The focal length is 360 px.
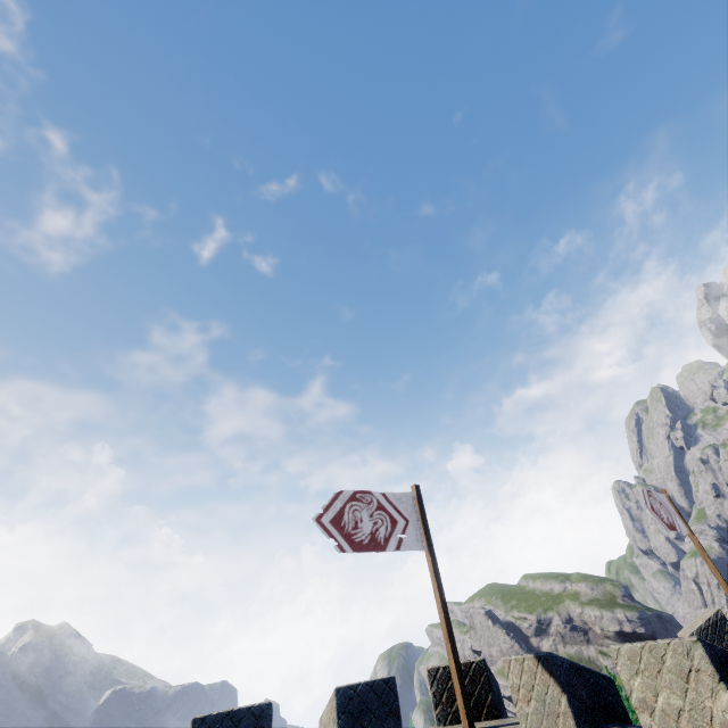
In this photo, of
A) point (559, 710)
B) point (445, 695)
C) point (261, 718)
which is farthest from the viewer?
point (445, 695)

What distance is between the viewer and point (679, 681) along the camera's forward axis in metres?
4.60

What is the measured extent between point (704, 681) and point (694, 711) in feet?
1.35

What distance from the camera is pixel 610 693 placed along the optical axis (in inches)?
243

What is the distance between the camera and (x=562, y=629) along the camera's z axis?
78.6 m

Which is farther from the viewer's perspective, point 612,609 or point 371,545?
point 612,609

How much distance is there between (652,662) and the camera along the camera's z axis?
4.89 metres

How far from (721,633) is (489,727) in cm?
993

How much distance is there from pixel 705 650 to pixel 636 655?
924 millimetres

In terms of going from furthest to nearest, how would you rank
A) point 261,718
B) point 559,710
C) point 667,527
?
point 667,527 → point 261,718 → point 559,710

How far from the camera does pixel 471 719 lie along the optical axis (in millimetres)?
6992

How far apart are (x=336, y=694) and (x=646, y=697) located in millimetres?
5243

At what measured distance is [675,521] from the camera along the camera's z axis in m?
12.9

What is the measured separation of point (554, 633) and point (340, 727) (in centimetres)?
9791

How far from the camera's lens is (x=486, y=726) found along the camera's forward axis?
23.1ft

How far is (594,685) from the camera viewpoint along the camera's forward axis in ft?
20.2

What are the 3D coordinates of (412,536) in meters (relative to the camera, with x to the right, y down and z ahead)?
(1.18, 4.22, 8.92)

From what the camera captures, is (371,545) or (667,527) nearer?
(371,545)

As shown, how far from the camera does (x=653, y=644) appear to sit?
490 cm

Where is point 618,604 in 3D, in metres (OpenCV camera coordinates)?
(53.82, 50.93, 77.06)

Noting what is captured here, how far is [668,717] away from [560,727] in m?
1.97

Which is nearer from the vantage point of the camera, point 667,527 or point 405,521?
point 405,521

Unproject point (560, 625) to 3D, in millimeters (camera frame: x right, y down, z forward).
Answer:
(42721, 56837, 79250)
